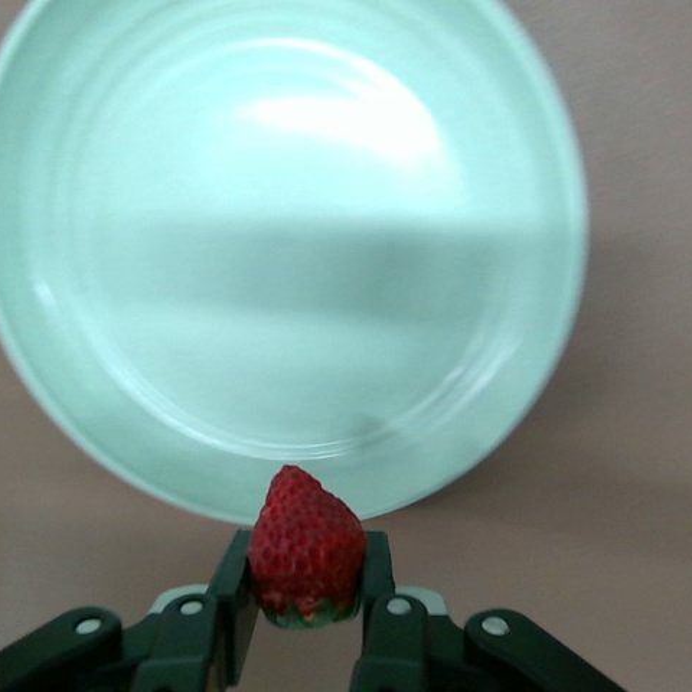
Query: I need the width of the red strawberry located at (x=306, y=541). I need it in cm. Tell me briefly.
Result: That'd be about 2.9 centimetres.
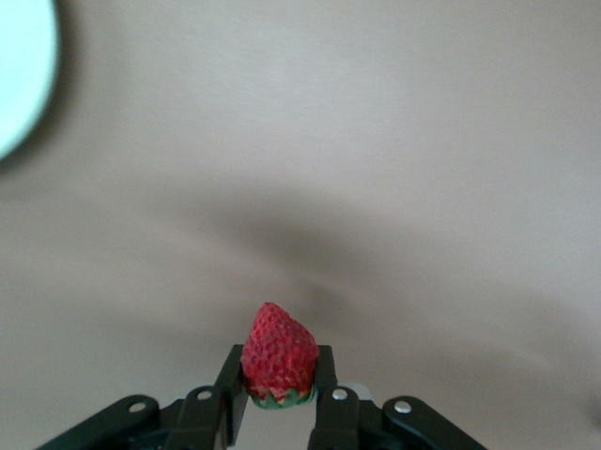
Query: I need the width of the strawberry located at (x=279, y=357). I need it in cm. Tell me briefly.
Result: That'd be about 2.9 centimetres.
